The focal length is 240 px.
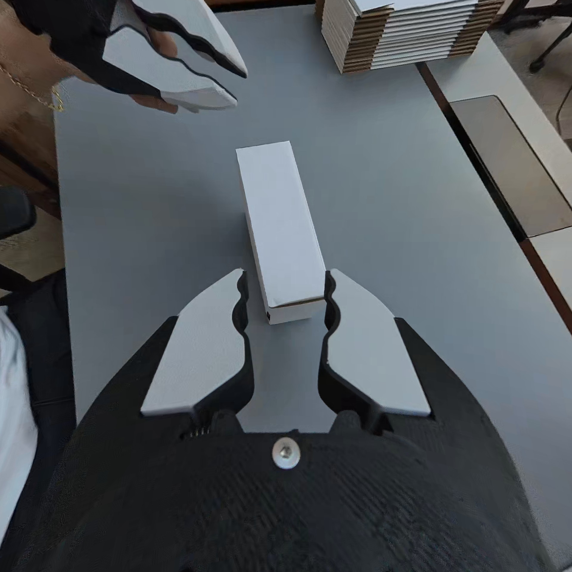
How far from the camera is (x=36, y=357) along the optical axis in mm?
302

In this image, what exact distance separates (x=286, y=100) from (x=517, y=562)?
47.8 centimetres

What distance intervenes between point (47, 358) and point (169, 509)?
384mm

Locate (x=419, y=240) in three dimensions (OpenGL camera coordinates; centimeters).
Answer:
(18.2, 6.2, -32.7)

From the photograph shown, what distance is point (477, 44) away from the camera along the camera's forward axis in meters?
0.429

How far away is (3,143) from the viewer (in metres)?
0.547

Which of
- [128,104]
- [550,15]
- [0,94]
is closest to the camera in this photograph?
[0,94]

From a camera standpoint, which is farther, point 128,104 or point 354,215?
point 128,104

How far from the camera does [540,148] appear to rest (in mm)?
386

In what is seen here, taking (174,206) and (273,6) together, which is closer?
(174,206)

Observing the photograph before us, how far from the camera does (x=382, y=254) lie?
1.043 feet

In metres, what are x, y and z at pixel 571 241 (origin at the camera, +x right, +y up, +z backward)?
(0.406, 0.063, -0.342)

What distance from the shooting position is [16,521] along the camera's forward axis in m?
0.249

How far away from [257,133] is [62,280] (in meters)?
0.346

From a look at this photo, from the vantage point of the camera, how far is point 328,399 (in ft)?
0.248

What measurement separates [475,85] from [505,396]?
1.639 feet

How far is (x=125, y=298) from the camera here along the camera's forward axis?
281mm

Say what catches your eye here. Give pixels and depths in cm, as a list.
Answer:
- grey table (402, 216): 33.5 cm
- tan inset panel (510, 161): 37.5 cm
